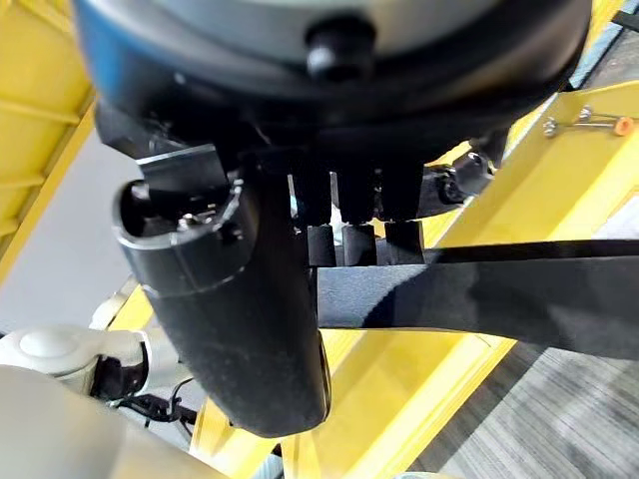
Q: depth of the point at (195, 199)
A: about 63 mm
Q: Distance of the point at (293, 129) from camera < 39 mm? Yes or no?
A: no
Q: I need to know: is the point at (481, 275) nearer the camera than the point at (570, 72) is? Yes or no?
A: no
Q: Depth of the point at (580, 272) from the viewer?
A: about 83 mm
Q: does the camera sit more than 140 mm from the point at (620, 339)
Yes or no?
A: no
